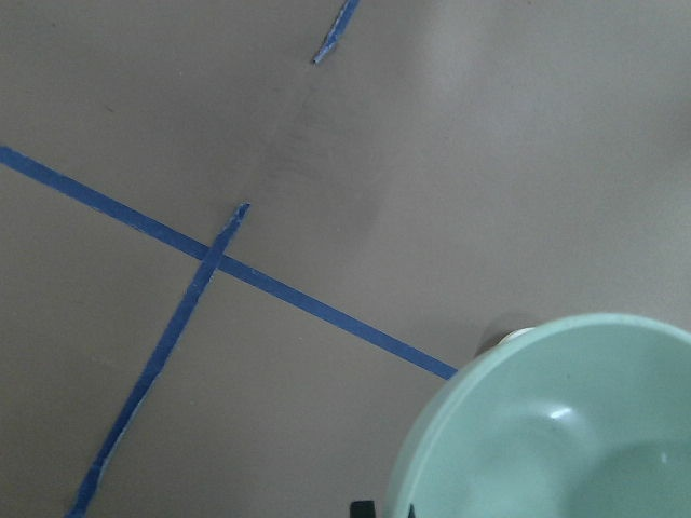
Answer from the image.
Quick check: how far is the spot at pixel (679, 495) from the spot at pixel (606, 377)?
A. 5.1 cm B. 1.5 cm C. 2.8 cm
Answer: A.
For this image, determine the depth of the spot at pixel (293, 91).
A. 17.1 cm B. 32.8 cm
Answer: B.
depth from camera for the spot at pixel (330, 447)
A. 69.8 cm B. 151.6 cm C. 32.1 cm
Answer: C.
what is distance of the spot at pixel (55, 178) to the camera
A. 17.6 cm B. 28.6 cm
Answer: B.
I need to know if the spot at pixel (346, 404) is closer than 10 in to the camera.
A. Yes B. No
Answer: B.
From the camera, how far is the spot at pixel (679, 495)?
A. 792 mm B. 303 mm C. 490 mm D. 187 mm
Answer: D.
